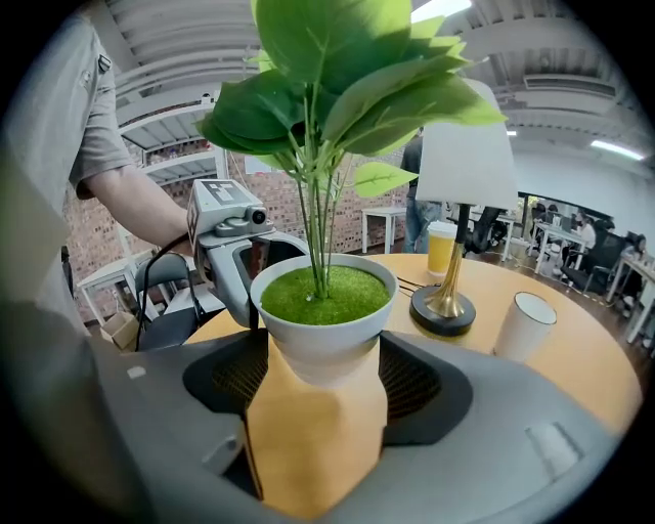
the spot at x=436, y=281 range from camera	36.2 centimeters
farther from lens, the spot at x=423, y=186 or the spot at x=385, y=274	The spot at x=423, y=186
depth of the spot at x=278, y=324	7.0 centimeters
